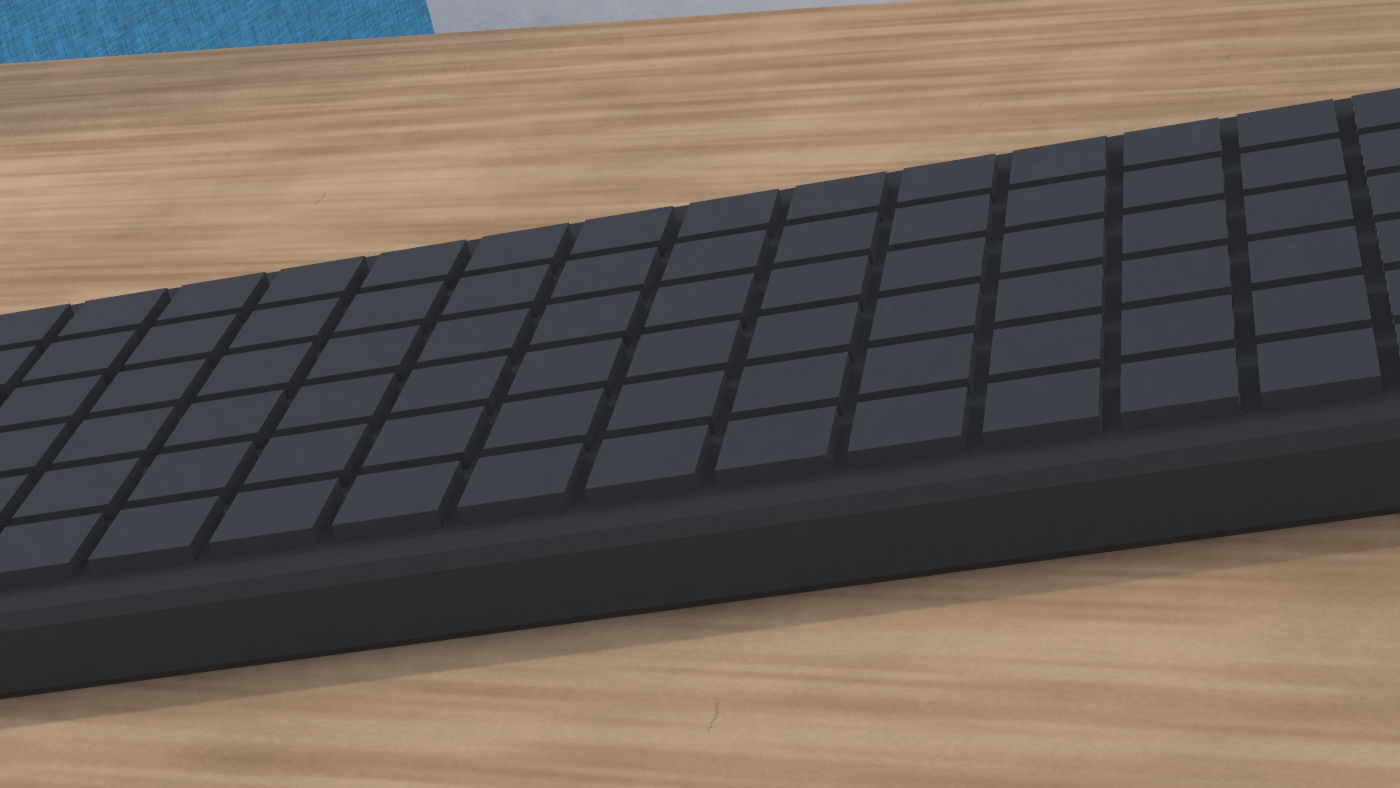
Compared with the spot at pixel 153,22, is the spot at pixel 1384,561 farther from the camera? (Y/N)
N
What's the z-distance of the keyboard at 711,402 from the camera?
17.5 inches
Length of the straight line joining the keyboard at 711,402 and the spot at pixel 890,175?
3.7 inches
